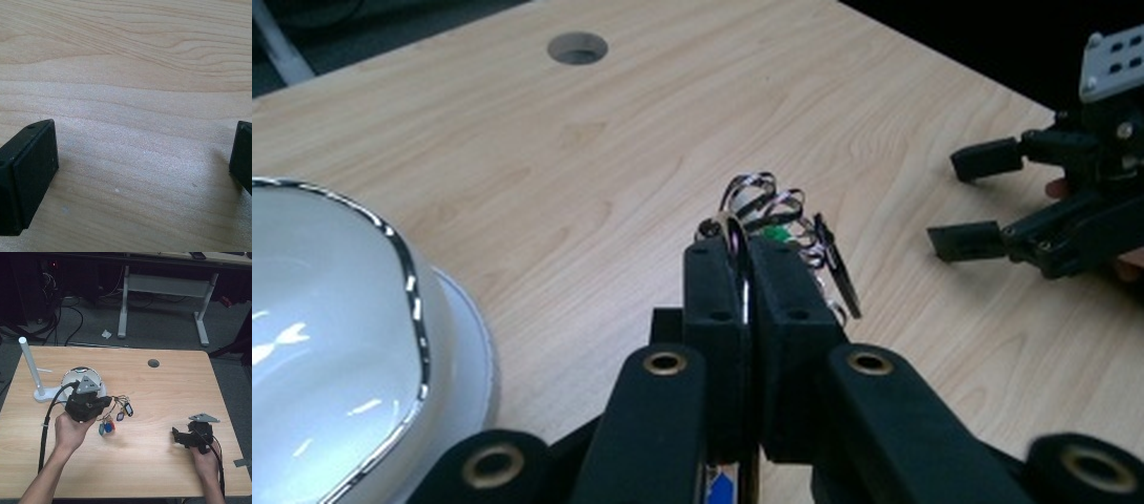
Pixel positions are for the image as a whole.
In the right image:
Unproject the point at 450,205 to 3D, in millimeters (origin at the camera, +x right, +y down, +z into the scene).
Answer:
(-152, -29, 315)

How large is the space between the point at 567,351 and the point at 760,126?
22.1 centimetres

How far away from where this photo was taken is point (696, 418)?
62mm

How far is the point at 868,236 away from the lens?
333 millimetres

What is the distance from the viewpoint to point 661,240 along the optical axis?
31.4 cm

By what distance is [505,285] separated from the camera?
28.6 centimetres

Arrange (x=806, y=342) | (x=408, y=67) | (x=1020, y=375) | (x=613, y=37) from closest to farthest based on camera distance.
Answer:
(x=806, y=342) < (x=1020, y=375) < (x=408, y=67) < (x=613, y=37)

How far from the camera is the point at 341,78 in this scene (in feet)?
1.235

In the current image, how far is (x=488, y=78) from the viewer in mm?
393

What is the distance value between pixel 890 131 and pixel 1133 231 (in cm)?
17.6

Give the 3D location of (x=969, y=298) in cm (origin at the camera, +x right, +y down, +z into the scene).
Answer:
(16.1, 2.8, 31.2)

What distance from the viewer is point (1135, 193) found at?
257mm

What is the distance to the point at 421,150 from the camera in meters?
0.341

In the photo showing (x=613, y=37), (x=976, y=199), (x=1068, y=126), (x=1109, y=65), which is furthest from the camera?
(x=613, y=37)

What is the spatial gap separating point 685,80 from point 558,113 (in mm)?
106

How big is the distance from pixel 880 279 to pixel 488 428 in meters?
0.228

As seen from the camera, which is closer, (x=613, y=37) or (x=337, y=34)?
(x=613, y=37)

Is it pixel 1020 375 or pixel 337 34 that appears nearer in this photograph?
pixel 1020 375

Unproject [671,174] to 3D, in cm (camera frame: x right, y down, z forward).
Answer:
(-1.8, -5.2, 34.9)

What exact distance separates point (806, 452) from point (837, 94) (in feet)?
1.265

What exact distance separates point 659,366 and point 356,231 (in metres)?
0.168

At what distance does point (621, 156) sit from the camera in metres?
0.354
